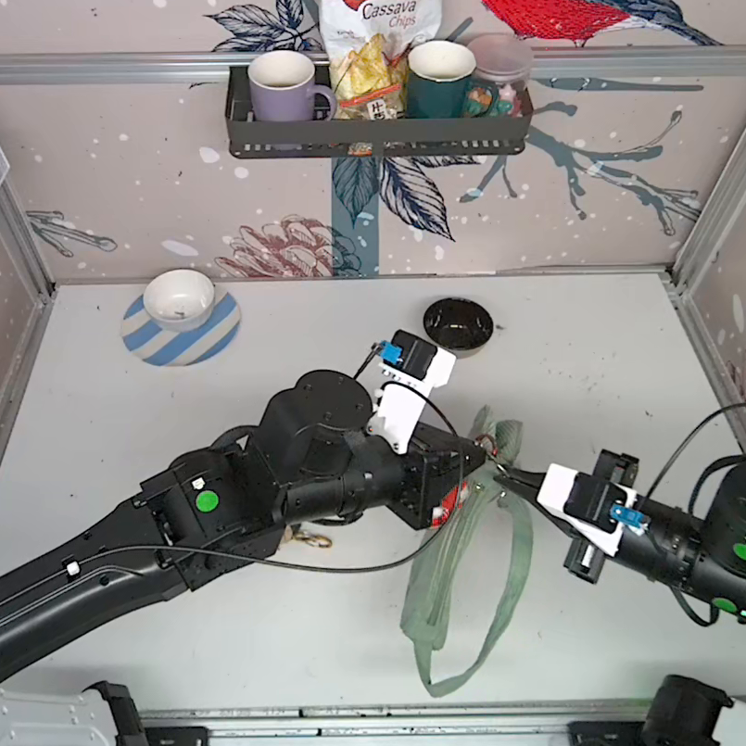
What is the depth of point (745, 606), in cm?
47.1
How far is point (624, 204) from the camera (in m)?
1.198
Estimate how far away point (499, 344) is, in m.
1.148
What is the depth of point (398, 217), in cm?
121.6
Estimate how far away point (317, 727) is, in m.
0.782
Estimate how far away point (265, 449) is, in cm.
46.8
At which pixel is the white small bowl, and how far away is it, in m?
(181, 298), 1.161 m
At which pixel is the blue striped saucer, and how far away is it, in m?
(153, 342), 1.140 m
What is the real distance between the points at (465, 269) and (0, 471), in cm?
85.5
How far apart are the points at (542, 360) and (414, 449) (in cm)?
66.0
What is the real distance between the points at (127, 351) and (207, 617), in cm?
46.4
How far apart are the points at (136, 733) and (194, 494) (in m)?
0.364
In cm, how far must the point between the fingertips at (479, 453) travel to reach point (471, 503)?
5.9
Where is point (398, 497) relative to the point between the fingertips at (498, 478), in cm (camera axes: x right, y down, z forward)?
-9.0, 0.6, -4.0
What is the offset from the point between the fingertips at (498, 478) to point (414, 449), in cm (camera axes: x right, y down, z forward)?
-7.9, -3.5, -5.9
